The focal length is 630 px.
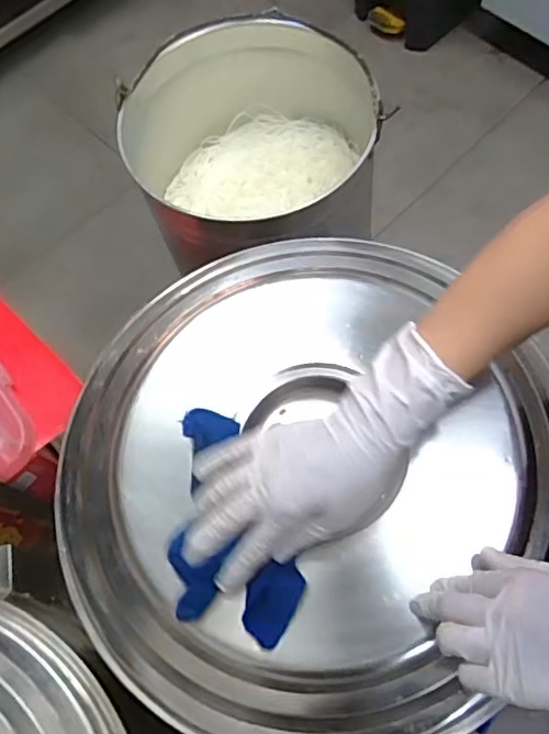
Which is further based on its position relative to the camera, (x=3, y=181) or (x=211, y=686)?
(x=3, y=181)

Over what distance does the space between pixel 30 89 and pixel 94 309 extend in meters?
0.799

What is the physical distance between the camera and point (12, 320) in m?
0.991

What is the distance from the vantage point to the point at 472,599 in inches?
15.40

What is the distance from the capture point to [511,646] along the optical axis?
35.9 centimetres

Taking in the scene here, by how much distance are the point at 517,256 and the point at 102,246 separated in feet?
4.674

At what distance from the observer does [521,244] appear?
1.290 feet

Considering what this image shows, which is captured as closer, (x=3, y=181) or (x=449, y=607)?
(x=449, y=607)

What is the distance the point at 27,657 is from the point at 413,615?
0.288 m

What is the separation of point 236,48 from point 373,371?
22.78 inches

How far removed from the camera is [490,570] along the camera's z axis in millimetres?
408

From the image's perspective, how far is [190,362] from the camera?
554 millimetres

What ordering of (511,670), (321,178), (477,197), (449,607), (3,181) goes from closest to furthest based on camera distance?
1. (511,670)
2. (449,607)
3. (321,178)
4. (477,197)
5. (3,181)

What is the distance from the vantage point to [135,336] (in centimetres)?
57.0

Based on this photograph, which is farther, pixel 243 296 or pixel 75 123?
pixel 75 123

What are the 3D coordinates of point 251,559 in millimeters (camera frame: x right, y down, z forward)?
(-15, 135, 444)

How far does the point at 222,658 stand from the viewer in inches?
17.87

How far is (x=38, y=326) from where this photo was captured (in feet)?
5.206

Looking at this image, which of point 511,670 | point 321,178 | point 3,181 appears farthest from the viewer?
point 3,181

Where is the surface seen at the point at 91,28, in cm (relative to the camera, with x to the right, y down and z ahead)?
(-58.0, -107.7, 200.9)

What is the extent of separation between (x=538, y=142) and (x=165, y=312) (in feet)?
4.581

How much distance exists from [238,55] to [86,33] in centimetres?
146.3

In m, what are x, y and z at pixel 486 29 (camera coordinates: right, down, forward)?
(0.564, -0.897, 1.631)
